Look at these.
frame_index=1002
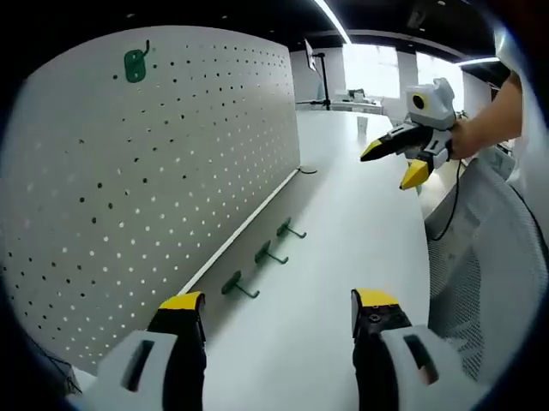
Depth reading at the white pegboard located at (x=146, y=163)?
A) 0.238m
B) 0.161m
B)
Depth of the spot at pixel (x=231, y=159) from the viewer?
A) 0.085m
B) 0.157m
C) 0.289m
C)
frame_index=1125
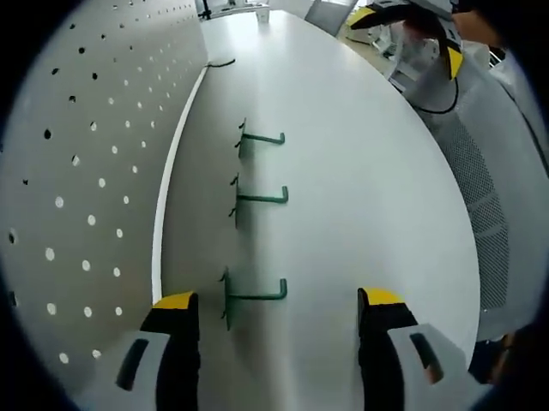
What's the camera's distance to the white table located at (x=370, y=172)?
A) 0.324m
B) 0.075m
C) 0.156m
C)
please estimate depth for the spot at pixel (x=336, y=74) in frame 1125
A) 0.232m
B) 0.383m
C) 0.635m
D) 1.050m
A)
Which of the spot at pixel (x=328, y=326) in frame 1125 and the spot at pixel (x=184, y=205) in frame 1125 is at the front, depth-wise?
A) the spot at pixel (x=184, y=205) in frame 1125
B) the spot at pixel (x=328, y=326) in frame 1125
B)
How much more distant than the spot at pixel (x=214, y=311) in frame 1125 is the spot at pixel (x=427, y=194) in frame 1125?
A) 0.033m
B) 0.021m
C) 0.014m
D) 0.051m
A)
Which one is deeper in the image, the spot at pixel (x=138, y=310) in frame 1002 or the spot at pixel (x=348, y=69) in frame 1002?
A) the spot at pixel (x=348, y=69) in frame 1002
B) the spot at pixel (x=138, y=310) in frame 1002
A)
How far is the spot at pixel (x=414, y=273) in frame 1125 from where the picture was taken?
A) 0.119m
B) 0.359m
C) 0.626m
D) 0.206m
A)
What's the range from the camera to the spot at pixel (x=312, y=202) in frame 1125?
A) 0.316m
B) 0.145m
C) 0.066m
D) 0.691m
B)
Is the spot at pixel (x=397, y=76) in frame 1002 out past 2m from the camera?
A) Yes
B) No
A)
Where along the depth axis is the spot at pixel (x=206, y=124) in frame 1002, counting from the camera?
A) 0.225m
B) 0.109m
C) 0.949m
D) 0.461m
A)
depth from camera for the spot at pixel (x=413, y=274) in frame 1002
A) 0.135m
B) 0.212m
B)
